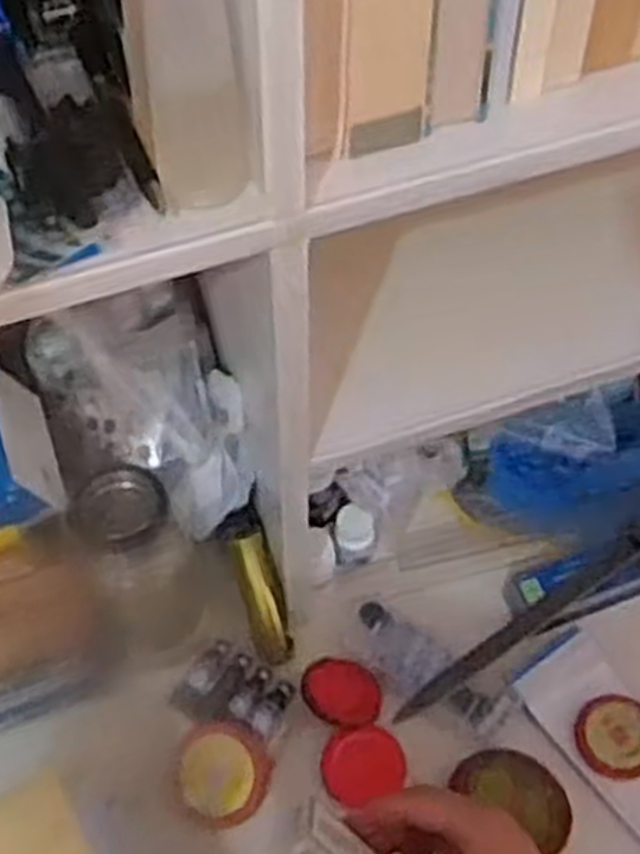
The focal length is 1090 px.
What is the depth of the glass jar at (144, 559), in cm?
80.5
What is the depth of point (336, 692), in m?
0.829
